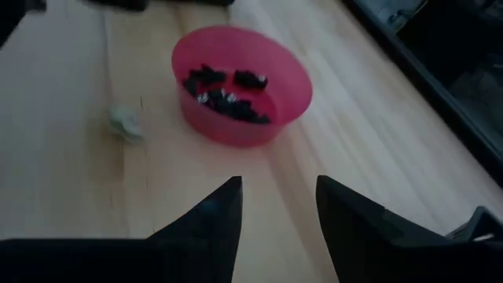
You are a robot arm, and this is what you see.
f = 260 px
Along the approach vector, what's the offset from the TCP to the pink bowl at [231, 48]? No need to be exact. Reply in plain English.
Depth-wise, along the approach, the pink bowl at [231, 48] lies in front of the fingers by 17 cm.

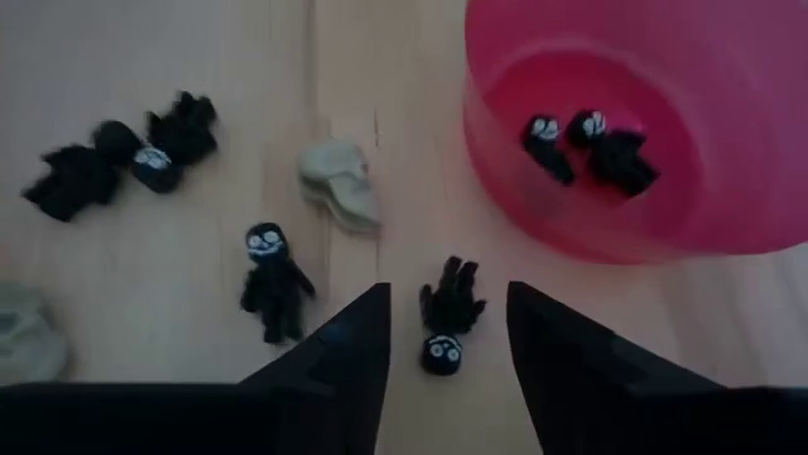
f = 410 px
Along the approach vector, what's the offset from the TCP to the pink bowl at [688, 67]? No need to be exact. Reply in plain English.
Depth-wise, along the approach, the pink bowl at [688, 67] lies in front of the fingers by 7 cm.

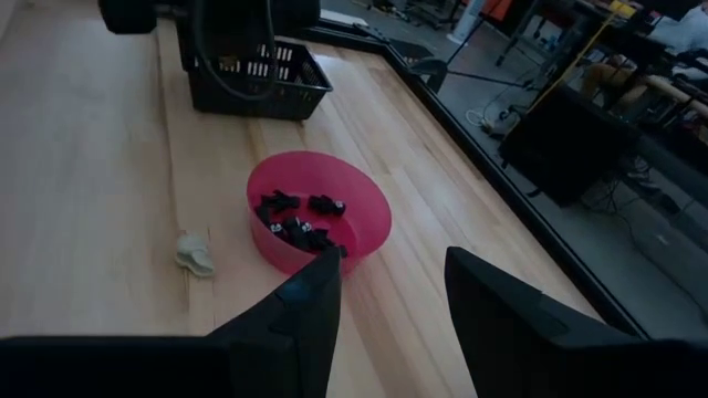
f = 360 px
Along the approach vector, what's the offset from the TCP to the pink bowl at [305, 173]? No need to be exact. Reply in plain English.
Depth-wise, along the approach, the pink bowl at [305, 173] lies in front of the fingers by 23 cm.

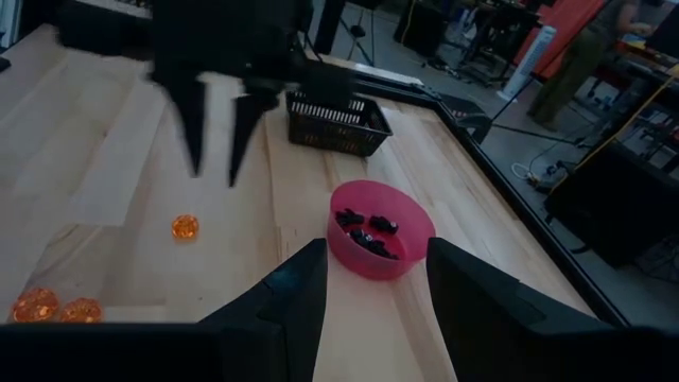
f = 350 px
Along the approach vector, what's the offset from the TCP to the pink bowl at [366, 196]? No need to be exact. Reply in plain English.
Depth-wise, along the approach, the pink bowl at [366, 196] lies in front of the fingers by 29 cm.

